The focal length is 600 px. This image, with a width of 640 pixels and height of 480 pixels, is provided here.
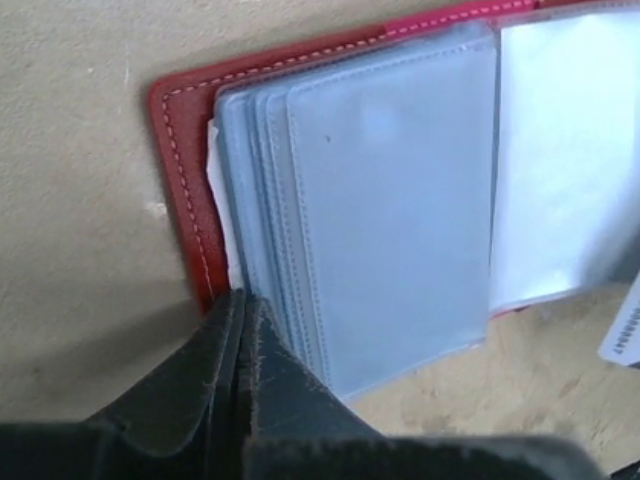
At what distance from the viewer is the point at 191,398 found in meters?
0.08

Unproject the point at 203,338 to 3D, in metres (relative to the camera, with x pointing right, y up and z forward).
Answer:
(-0.022, -0.018, 0.110)

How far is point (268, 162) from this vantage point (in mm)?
130

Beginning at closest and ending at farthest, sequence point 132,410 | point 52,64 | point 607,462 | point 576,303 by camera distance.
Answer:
1. point 132,410
2. point 52,64
3. point 576,303
4. point 607,462

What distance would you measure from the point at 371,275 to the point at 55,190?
0.08 meters

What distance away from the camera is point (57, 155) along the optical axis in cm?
11.8

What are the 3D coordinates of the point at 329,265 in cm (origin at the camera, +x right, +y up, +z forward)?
(0.2, -0.6, 14.6)

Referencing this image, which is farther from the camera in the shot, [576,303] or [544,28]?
[576,303]

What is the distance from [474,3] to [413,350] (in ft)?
0.30

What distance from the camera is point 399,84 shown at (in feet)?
0.43

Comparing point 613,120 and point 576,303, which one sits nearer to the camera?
point 613,120

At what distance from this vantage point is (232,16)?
0.420ft

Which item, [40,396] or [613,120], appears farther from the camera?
[613,120]

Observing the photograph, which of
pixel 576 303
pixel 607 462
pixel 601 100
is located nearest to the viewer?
pixel 601 100

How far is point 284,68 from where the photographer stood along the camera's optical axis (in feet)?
0.43

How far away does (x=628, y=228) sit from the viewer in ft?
0.59

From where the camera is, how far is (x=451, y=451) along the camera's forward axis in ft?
0.11

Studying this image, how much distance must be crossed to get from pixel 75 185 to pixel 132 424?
66mm

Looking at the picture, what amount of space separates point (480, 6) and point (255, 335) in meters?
0.10

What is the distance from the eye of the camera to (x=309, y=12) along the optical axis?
138 millimetres

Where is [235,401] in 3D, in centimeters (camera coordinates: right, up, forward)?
(-1.2, -2.3, 8.6)

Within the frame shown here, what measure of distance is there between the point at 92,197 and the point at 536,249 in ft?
0.39
